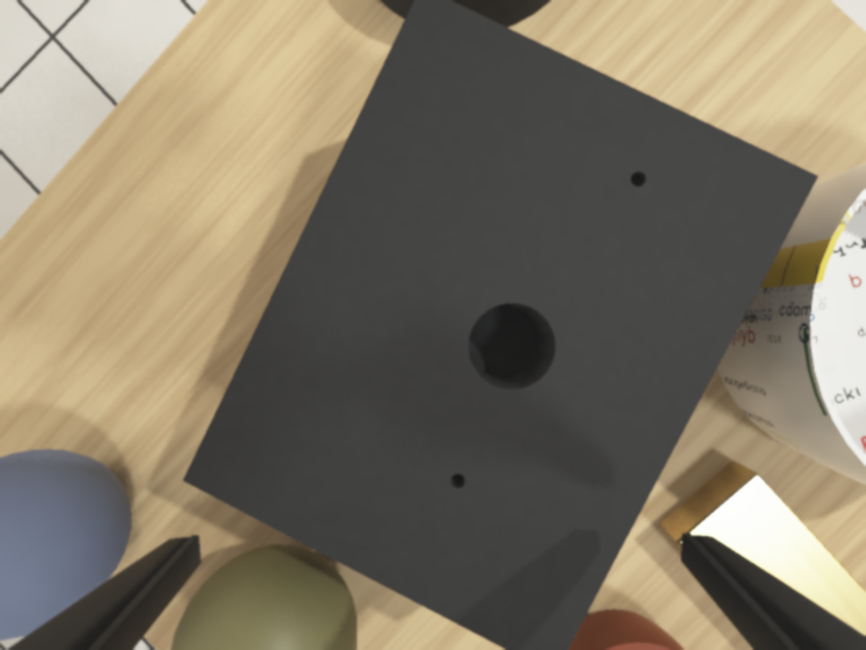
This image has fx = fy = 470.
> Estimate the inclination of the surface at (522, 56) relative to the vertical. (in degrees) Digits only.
90
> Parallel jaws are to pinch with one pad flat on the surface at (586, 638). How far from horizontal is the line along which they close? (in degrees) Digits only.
7
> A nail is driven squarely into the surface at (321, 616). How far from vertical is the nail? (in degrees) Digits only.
66
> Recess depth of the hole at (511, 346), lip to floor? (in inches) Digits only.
1
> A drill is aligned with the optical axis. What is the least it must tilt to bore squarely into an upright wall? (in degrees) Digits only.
87
